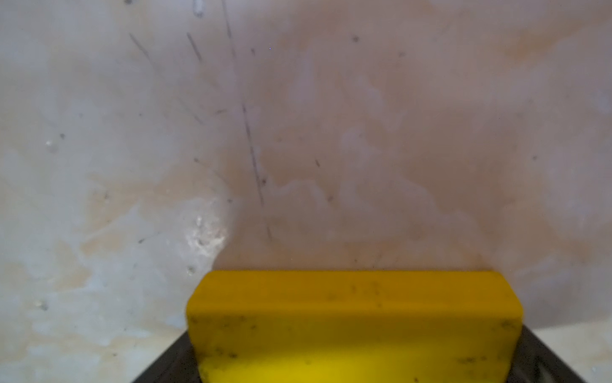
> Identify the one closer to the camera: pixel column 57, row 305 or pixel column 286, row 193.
Pixel column 286, row 193.
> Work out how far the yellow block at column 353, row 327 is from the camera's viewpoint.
77 mm.
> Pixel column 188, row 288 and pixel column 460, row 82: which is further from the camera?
Pixel column 188, row 288.
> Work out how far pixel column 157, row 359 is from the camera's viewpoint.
84 mm.
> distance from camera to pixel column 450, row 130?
69 mm.
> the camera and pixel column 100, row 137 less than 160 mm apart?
Yes.
